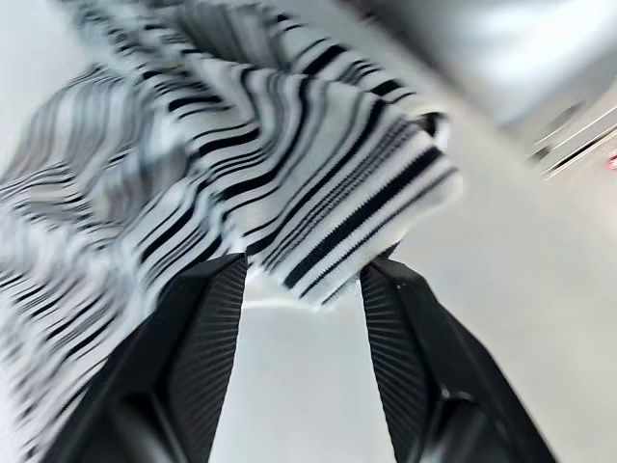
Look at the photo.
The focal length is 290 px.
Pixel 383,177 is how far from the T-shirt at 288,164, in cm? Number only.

3.7

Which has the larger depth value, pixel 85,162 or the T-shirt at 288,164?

pixel 85,162

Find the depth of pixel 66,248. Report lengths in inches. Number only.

7.3

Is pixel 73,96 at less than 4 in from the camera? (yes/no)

No.

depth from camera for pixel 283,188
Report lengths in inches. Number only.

4.3

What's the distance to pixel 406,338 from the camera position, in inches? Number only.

2.4

